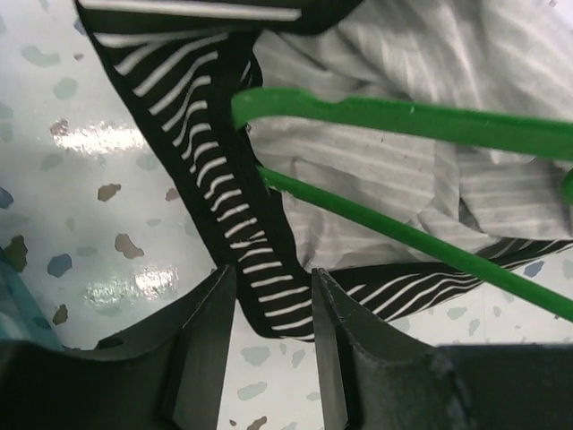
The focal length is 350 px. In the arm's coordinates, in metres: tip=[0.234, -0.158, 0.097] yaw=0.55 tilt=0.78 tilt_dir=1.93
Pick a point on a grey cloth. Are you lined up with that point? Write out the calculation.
Grey cloth: at (498, 55)
Going straight down, the gripper lands at: (259, 253)
Offset right in the image ≈ 0.095 m
Offset up in the image ≈ 0.093 m
Image right, in the arm's axes = (cos(yaw), sin(yaw)) = (cos(0.55), sin(0.55)) = (0.853, 0.523)
Image up, in the arm's axes = (-sin(yaw), cos(yaw)) = (-0.523, 0.853)
Move = offset right · image right + offset up · image up = 0.095 · (0.853, 0.523) + 0.093 · (-0.523, 0.853) = (0.032, 0.129) m
Goal = tip + move = (0.234, -0.158) + (0.032, 0.129) = (0.266, -0.029) m
Distance to move = √(0.032² + 0.129²) = 0.133 m
Lined up (within 0.02 m)? 0.133 ≥ 0.02, so no
